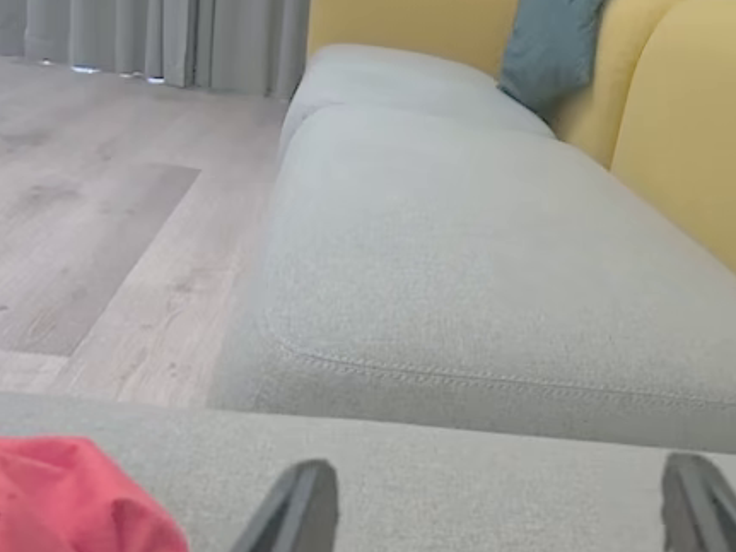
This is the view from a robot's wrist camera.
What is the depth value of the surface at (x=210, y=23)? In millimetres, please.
3647 mm or so.
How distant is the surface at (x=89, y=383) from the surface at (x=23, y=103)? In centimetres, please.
I'd say 194 cm.
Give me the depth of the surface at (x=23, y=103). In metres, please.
Maybe 2.90 m.
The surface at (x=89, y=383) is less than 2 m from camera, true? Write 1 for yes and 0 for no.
1
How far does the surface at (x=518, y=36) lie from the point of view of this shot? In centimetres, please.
204 cm, roughly.
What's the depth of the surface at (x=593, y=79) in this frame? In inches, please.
I'd say 70 in.
